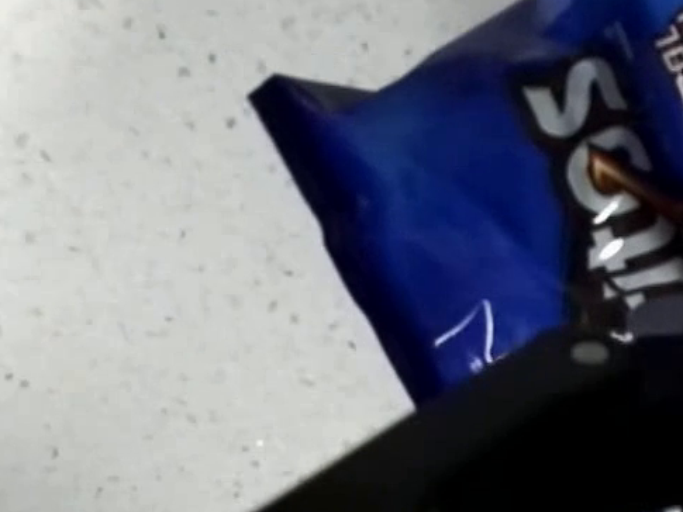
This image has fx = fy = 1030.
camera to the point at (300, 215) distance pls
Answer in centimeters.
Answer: 26.1 centimeters
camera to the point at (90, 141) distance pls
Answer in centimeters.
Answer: 26.2 centimeters
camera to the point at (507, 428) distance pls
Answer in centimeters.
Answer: 10.6 centimeters
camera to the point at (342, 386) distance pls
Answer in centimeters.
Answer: 28.5 centimeters
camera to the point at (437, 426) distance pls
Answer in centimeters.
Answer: 10.8 centimeters
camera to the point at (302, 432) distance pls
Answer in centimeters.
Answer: 29.6 centimeters
